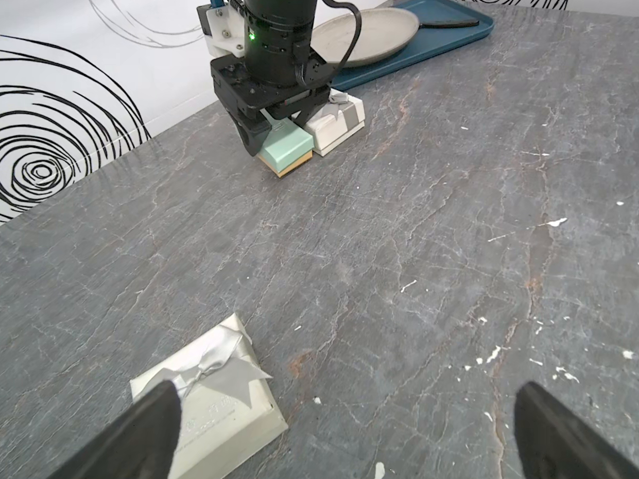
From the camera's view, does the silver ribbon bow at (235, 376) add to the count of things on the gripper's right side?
No.
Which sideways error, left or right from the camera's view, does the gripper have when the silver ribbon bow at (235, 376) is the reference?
Right.
